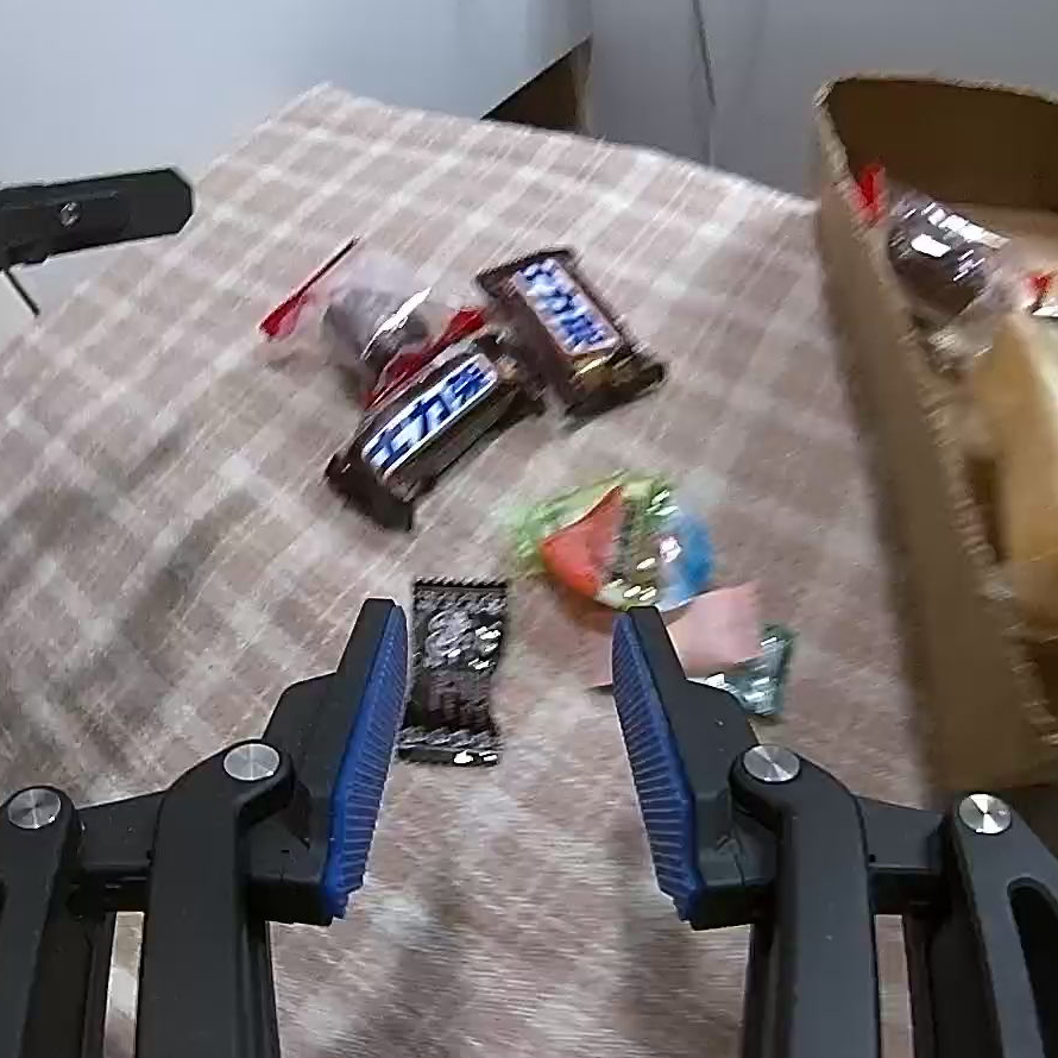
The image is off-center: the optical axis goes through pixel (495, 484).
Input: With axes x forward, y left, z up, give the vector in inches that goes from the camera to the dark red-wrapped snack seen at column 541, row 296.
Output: (10.0, -0.5, 2.0)
